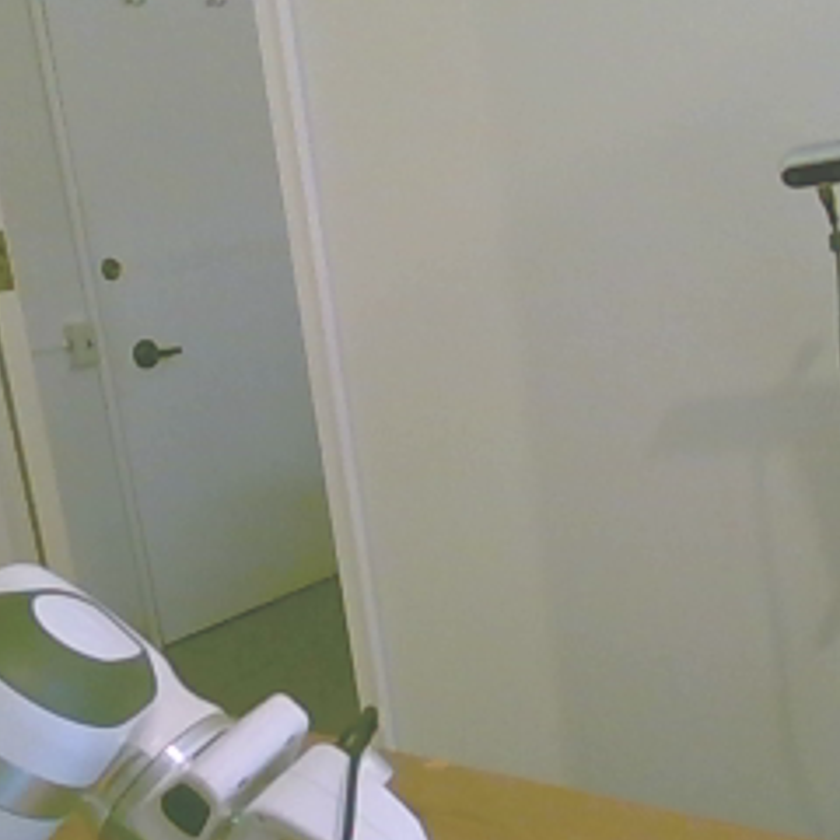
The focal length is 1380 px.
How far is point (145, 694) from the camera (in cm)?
61.3
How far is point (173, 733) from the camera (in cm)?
64.6
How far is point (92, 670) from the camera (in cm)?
57.5
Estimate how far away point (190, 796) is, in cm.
60.4
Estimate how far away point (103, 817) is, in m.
0.646
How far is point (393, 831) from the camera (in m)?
0.586
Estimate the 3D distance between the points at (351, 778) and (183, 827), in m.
0.084
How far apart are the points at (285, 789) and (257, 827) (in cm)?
2.9
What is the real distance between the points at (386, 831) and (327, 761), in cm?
4.2
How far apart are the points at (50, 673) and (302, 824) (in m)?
0.122
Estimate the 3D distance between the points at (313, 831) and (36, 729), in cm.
12.1
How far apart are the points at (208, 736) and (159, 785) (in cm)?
3.3
